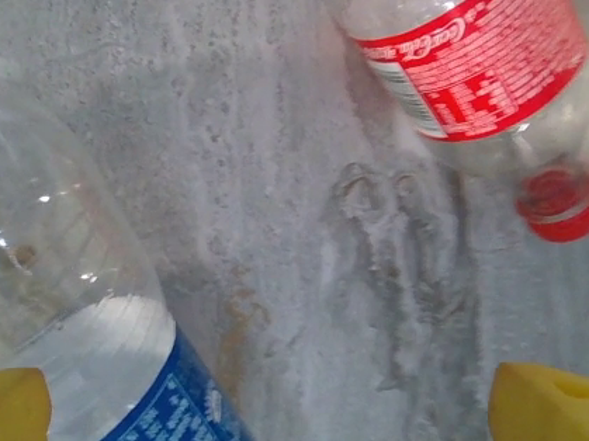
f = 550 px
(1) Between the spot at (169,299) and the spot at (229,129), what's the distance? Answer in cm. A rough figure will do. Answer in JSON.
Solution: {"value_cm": 6}
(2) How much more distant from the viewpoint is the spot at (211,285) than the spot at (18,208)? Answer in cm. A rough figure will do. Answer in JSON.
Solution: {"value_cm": 4}
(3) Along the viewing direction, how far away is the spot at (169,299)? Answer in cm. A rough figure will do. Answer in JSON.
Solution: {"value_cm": 18}
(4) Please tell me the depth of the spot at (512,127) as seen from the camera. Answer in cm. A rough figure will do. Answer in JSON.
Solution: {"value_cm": 18}
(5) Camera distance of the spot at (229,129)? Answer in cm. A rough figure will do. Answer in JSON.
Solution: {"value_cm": 18}
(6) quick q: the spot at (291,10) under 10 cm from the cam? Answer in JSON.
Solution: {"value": false}
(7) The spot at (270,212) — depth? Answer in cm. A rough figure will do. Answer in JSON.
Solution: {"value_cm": 19}
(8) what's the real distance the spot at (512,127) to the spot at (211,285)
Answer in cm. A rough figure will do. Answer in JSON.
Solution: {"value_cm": 11}
